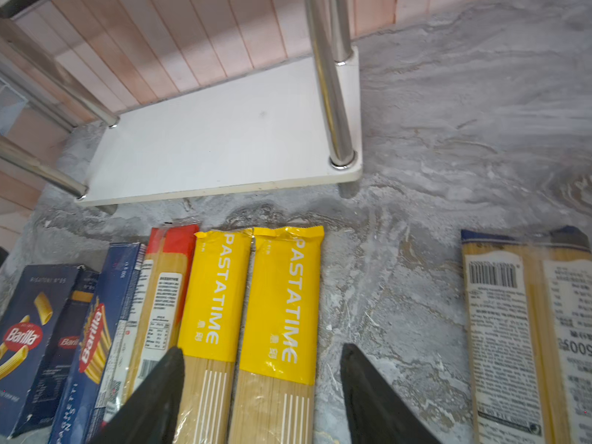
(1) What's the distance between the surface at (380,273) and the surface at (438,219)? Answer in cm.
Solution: Estimated: 8.6 centimetres.
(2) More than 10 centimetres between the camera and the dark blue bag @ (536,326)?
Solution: yes
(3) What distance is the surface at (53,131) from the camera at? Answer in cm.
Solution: About 63.8 centimetres.
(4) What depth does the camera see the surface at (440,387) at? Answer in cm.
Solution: 24.7 centimetres, roughly.
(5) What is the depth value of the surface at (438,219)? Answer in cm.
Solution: Close to 30.4 centimetres.
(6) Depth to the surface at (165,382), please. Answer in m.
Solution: Looks like 0.071 metres.
